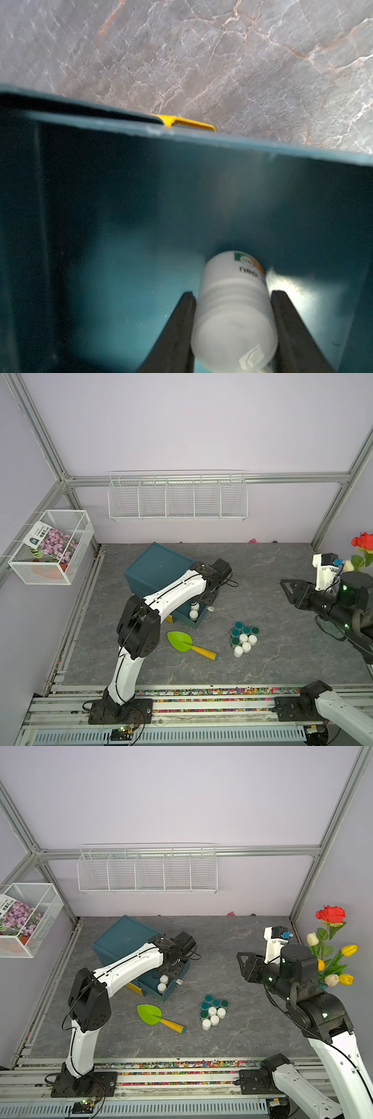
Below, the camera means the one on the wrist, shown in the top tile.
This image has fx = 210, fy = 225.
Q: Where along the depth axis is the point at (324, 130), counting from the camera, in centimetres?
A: 13.9
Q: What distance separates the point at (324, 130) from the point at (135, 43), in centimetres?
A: 18.1
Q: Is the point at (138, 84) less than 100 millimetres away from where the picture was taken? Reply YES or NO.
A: NO
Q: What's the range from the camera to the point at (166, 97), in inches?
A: 7.8
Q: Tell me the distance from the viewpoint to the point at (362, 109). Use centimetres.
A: 12.5
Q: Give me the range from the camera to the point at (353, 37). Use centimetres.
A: 12.1
